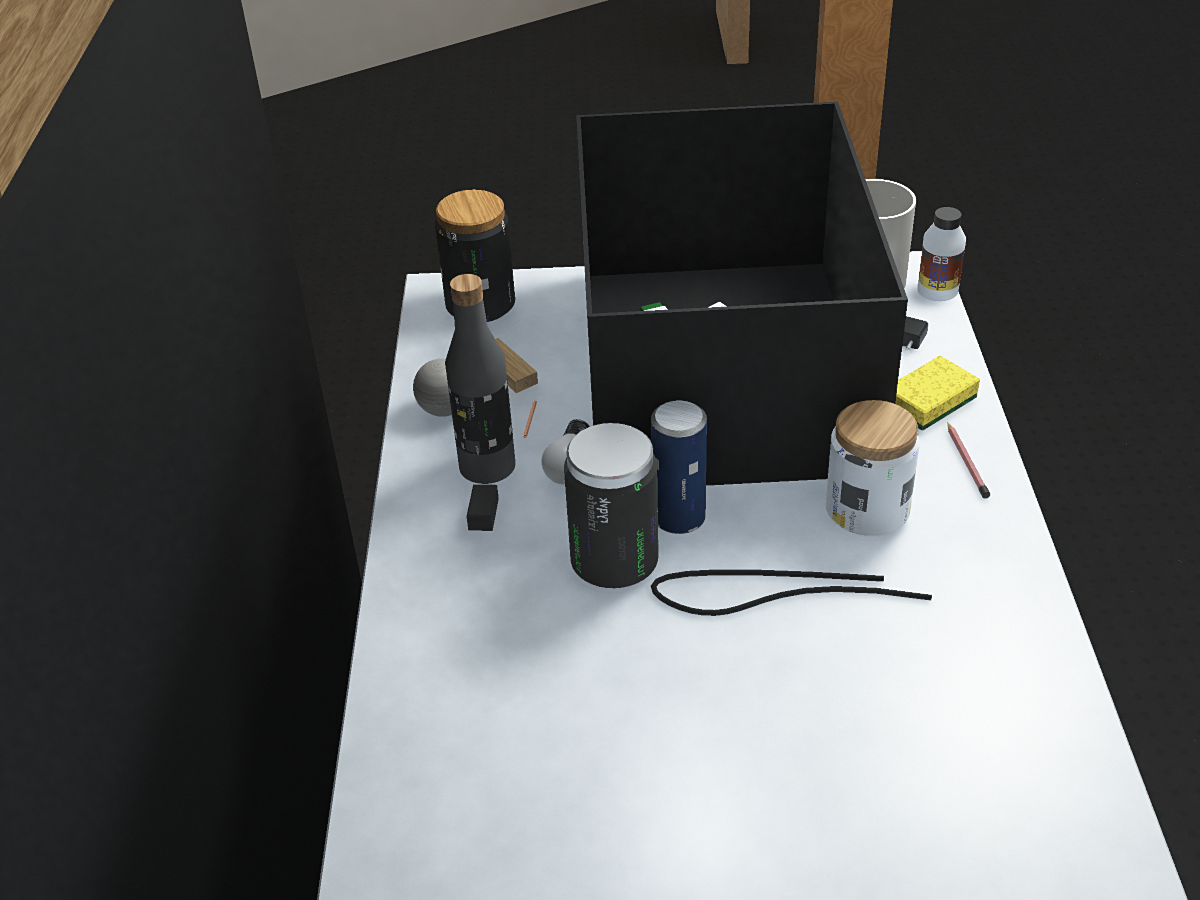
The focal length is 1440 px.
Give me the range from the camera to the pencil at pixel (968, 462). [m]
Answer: Approx. 1.5 m
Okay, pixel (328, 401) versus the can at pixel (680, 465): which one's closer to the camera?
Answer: The can at pixel (680, 465)
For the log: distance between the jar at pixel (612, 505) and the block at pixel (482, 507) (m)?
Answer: Approx. 0.2 m
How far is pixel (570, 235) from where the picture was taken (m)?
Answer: Approx. 3.5 m
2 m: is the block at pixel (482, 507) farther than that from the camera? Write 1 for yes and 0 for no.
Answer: 0
